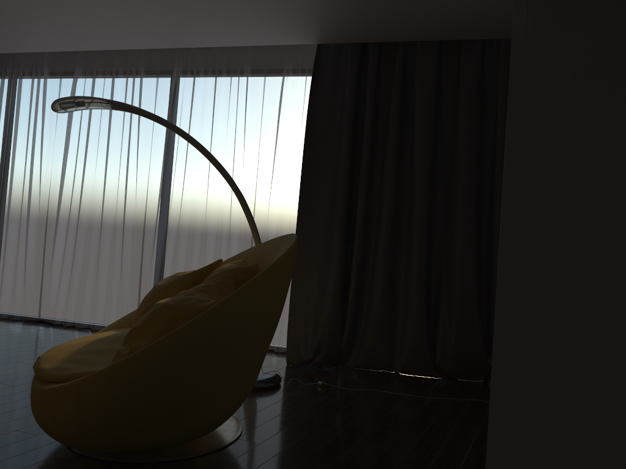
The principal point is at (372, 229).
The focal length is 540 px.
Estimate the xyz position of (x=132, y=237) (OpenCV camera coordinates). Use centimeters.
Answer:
(-225, 8, 505)

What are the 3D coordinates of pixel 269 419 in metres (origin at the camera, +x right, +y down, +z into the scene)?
(-0.55, 1.02, 2.89)

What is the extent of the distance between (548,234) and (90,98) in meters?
3.41

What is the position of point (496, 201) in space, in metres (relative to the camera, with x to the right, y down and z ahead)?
(0.90, -0.20, 3.88)

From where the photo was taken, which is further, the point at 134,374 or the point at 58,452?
the point at 58,452

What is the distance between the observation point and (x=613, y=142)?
0.64 m

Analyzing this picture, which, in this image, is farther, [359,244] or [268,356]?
[268,356]

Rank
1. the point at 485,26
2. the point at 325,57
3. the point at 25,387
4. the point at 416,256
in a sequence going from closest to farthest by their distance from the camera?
the point at 25,387, the point at 485,26, the point at 416,256, the point at 325,57

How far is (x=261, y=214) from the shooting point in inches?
187

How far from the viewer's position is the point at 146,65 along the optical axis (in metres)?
5.09

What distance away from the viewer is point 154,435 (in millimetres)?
2026

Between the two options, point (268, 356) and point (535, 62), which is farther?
point (268, 356)

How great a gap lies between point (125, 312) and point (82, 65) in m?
2.45

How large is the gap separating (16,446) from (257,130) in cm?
310

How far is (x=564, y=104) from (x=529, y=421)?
391 mm

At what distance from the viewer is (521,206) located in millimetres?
673

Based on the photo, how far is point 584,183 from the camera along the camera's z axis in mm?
650

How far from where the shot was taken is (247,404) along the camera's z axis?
312cm

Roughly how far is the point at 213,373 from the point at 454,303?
226 cm

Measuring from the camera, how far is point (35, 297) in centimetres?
525

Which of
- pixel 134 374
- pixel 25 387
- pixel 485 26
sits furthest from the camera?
pixel 485 26

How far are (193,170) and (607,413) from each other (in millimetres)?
4761

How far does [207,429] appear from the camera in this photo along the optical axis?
7.23 ft
